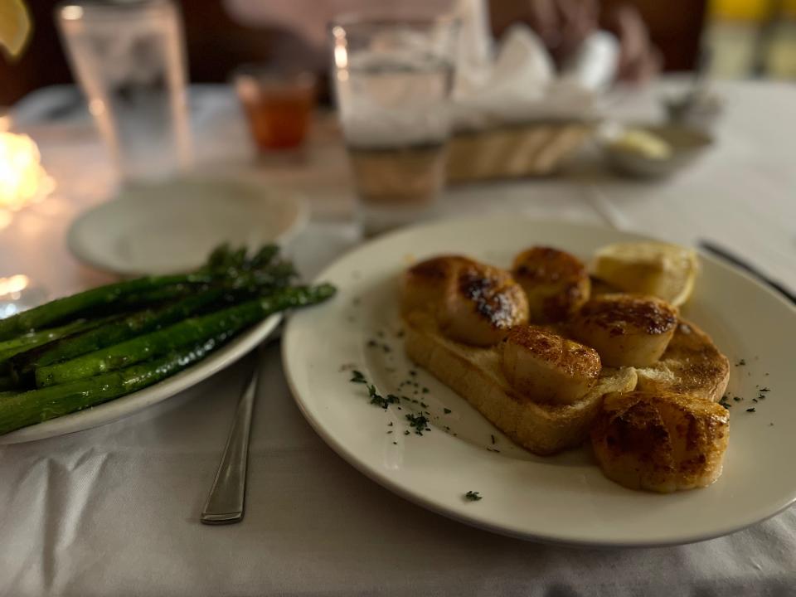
The distance from the camera to the grilled asparagus spear located at x=179, y=334 is 41.8 centimetres.
The distance from the camera to the toasted bread slice located at x=502, y=396 comes out to 39.8 centimetres.
The bread basket lies at roughly 65.1 centimetres from the camera.
Relative to the camera, the water glass with condensation located at x=395, y=113 sits at a depth of 56.8 centimetres.
Along the camera's viewing axis, the surface at x=147, y=446 is 39.8 centimetres out.
Looking at the surface at x=619, y=170 and the silver fork, the camera sits closer to the silver fork.
